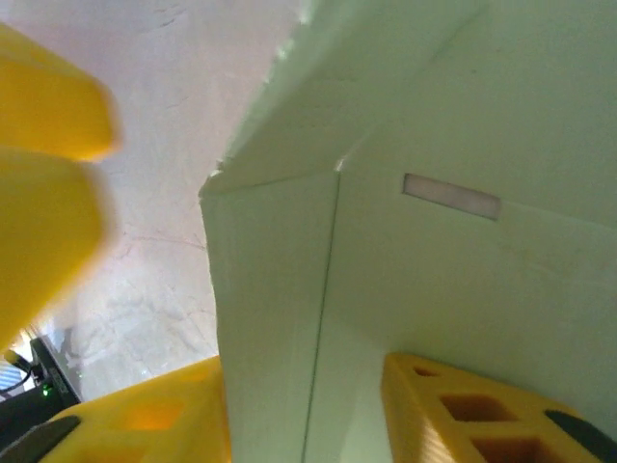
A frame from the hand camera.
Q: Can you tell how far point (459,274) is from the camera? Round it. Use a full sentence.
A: In camera coordinates, point (459,274) has a depth of 8 cm.
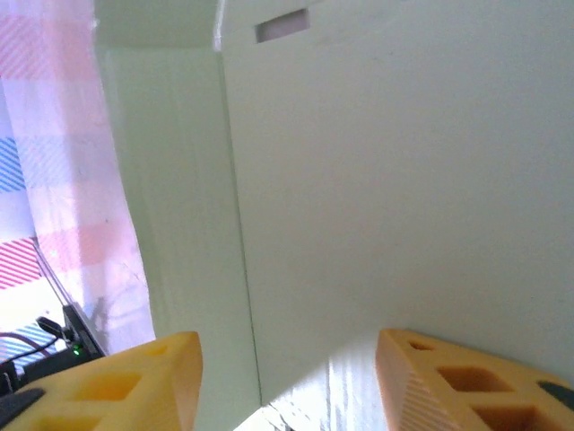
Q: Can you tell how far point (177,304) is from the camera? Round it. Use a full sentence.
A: In camera coordinates, point (177,304) has a depth of 12 cm.
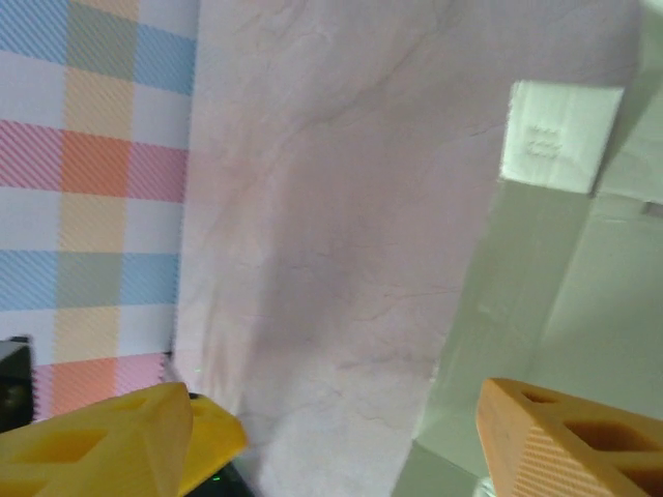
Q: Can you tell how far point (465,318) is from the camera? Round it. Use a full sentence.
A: In camera coordinates, point (465,318) has a depth of 21 cm.
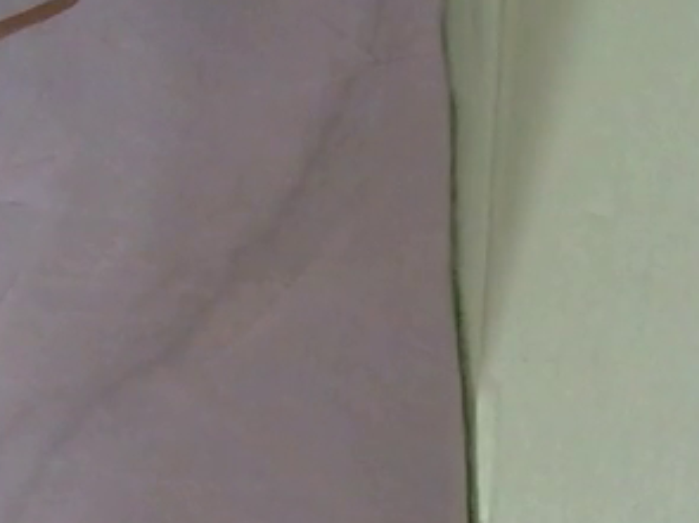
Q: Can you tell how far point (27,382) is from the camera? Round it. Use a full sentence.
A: In camera coordinates, point (27,382) has a depth of 30 cm.
